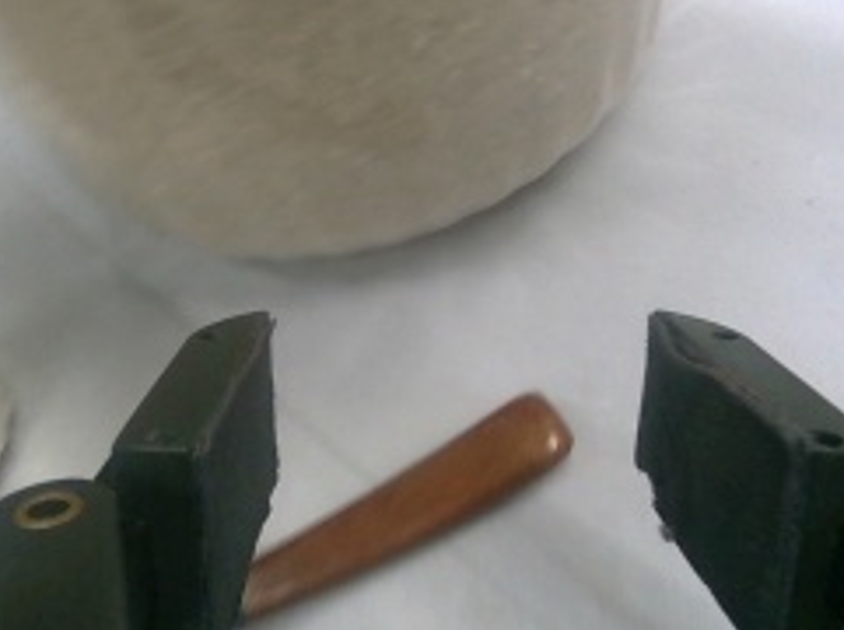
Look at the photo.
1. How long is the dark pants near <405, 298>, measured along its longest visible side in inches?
No dark pants visible
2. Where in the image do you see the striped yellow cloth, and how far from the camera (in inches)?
Not in frame
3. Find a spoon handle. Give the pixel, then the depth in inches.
<422, 498>, 6 inches
